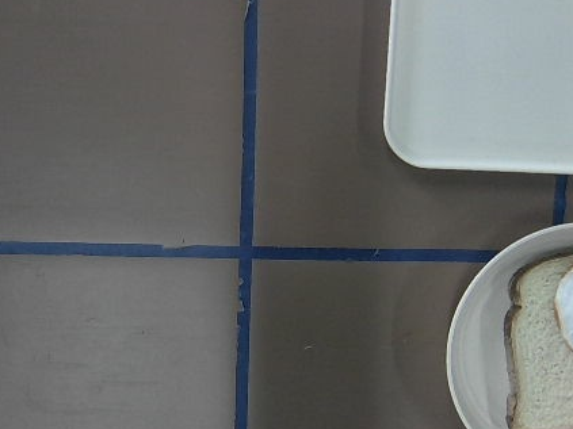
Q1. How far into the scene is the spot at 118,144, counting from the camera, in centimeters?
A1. Approx. 46.9 centimeters.

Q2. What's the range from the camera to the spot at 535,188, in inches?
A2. Approx. 19.7 inches.

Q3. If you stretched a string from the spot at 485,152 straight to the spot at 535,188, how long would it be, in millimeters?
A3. Approx. 49 millimeters.

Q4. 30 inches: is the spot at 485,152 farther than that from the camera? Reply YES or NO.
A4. NO.

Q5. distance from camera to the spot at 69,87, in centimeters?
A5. Approx. 46.3 centimeters.

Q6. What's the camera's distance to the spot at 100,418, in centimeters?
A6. Approx. 47.7 centimeters.

